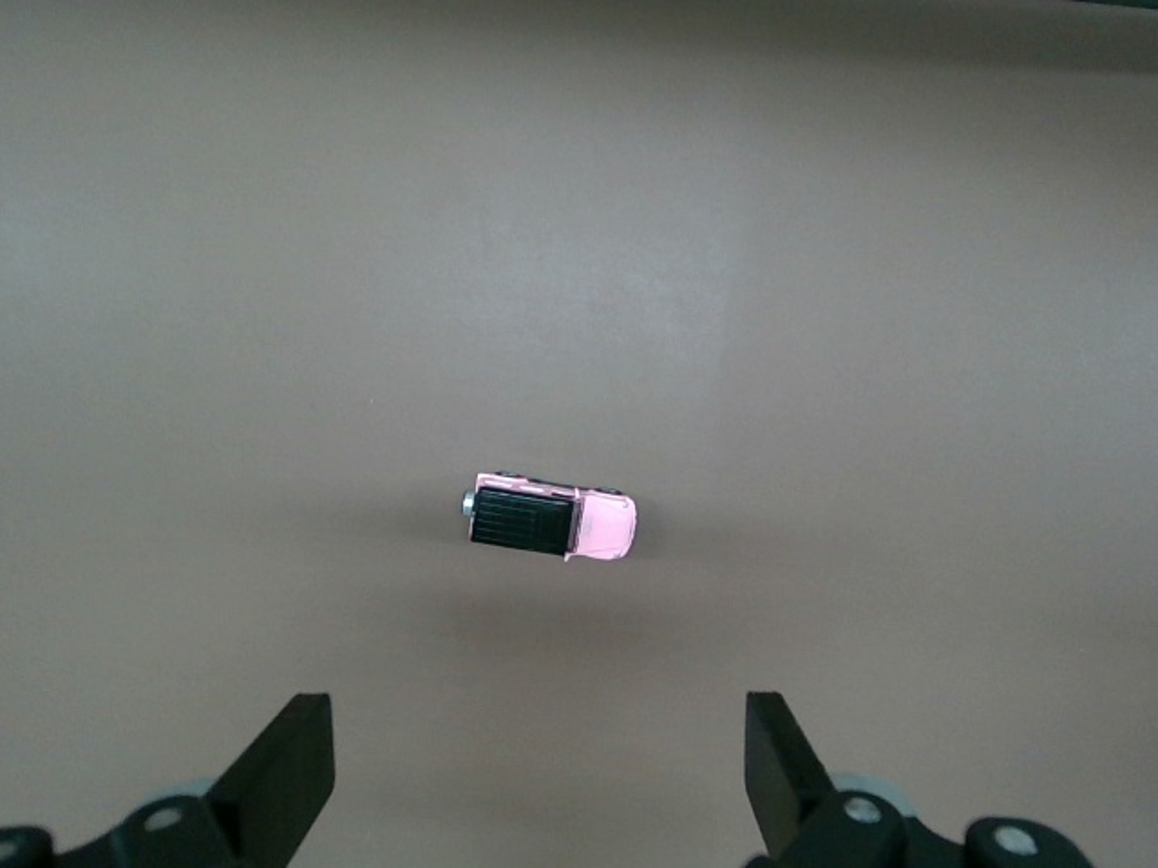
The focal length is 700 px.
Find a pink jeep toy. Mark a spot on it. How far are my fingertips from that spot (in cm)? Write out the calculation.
Where the fingertips would meet: pixel (540, 706), depth ~ 16.4 cm
Pink jeep toy: pixel (525, 514), depth ~ 51.1 cm
Ahead = object depth - fingertip depth = 51.1 - 16.4 = 34.7 cm
Right of the fingertips ~ -3.3 cm
Down from the fingertips ~ -0.9 cm
Total distance = sqrt(ahead**2 + right**2 + down**2) = sqrt(34.7**2 + (-3.3)**2 + (-0.9)**2) = 34.9 cm
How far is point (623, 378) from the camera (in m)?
0.553
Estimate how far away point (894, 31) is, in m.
0.531
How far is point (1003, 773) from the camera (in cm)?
58.5
